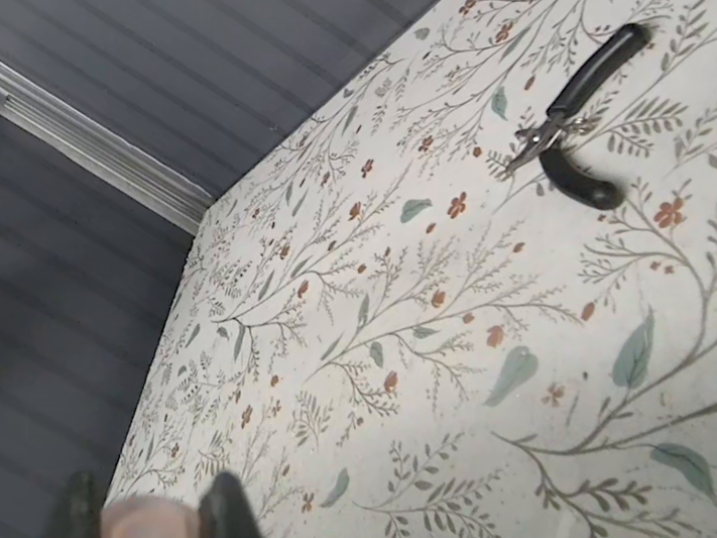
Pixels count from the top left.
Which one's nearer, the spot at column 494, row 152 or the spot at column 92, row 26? spot at column 494, row 152
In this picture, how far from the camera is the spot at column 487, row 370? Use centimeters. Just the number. 38.2
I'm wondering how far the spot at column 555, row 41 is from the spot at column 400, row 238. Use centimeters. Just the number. 15.3
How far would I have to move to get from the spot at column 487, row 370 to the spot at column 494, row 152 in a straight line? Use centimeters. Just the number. 13.7
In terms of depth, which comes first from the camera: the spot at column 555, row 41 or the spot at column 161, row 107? spot at column 555, row 41
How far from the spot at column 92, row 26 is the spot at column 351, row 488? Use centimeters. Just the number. 59.8
